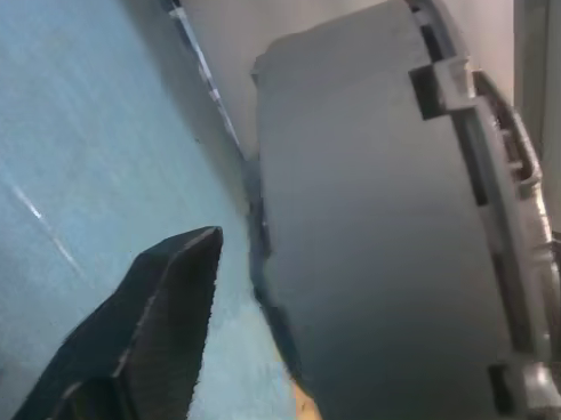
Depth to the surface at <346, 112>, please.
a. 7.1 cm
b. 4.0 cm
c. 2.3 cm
a
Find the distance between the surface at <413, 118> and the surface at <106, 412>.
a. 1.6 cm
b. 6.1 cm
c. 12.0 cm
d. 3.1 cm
b
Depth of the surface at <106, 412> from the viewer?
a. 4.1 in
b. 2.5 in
b
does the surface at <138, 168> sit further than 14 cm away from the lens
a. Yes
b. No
a
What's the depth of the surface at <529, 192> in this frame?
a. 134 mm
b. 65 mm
b
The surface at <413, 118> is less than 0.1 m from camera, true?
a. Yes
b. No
a
